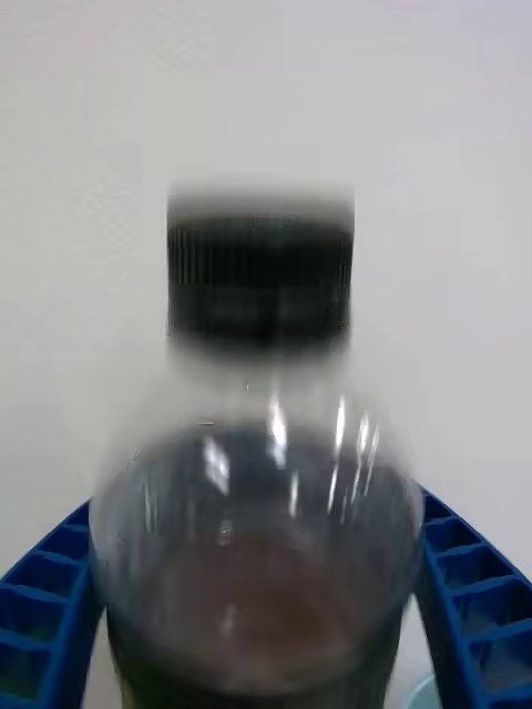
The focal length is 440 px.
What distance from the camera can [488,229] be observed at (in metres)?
0.273

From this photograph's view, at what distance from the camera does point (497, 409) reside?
0.307 metres

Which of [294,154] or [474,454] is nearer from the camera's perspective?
[294,154]

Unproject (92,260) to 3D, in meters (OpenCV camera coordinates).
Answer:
(-0.077, -0.043, 0.194)

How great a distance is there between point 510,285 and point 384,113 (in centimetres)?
14.1

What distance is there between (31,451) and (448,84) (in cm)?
29.4

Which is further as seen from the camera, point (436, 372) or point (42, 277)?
point (436, 372)

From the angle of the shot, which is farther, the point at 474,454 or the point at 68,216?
the point at 474,454

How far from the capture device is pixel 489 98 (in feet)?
0.848

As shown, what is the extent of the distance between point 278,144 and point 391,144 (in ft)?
0.222

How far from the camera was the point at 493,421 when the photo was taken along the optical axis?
0.308 m

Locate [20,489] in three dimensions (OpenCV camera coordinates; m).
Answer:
(-0.107, 0.058, 0.189)

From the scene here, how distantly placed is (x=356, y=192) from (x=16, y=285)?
6.90 inches

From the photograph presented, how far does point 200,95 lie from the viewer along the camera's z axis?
208 mm

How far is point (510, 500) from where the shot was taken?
330mm

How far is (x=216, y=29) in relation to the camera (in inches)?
8.23

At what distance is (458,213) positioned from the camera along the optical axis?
0.262 metres

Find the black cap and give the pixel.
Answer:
(261, 266)
